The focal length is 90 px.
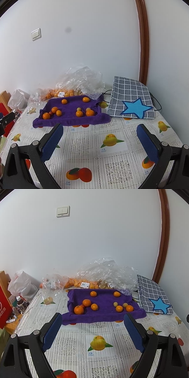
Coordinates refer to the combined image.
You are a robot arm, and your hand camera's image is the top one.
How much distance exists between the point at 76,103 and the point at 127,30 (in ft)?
2.08

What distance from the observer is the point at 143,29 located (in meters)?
0.45

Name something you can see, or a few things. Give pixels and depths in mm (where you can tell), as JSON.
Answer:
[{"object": "blue star", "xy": [137, 108], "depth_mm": 407}, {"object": "purple towel", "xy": [70, 118]}]

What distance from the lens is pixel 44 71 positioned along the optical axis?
64.5 cm

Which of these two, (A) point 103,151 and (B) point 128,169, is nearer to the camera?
(B) point 128,169

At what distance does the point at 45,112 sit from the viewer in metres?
0.47

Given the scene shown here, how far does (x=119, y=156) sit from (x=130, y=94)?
0.36 m

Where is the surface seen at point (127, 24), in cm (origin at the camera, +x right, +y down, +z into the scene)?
(22.7, -52.1, 47.1)

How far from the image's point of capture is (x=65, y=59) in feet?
2.00

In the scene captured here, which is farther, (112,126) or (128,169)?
(112,126)

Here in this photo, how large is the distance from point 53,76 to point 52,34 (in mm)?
343

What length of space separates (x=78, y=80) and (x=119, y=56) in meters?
0.35

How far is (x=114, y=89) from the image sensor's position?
0.53 metres

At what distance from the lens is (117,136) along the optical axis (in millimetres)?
314

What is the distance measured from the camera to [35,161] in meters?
0.04

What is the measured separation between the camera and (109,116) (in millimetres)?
395

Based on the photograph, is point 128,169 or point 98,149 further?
point 98,149

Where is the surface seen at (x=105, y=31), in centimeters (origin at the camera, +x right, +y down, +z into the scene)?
(7.0, -44.7, 51.3)
